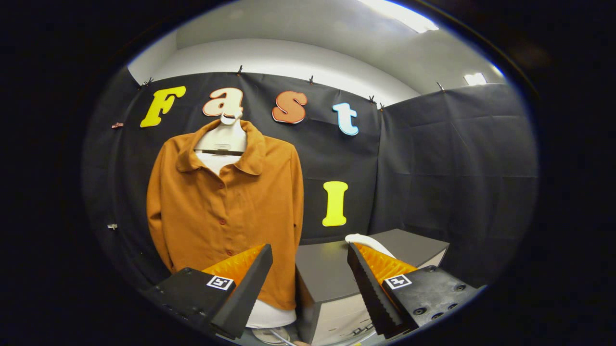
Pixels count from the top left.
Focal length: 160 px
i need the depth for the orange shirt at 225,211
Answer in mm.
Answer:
About 323 millimetres.
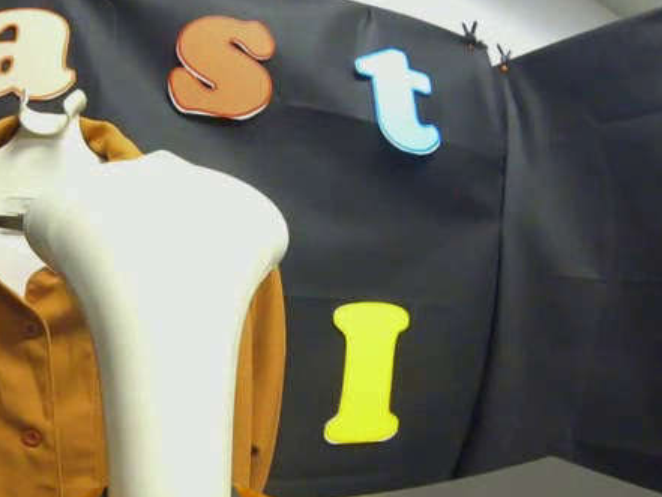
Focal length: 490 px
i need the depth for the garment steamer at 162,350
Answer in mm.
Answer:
About 113 millimetres.
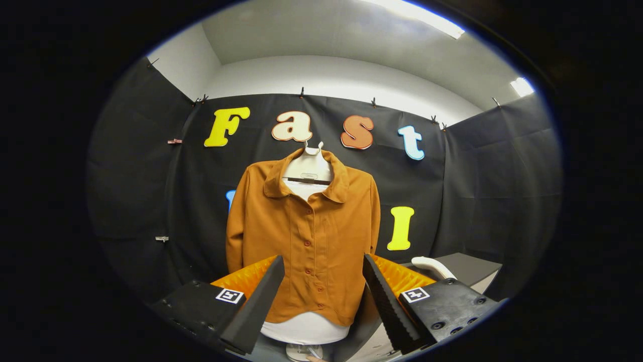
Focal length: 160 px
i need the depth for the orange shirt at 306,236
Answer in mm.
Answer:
About 414 millimetres.
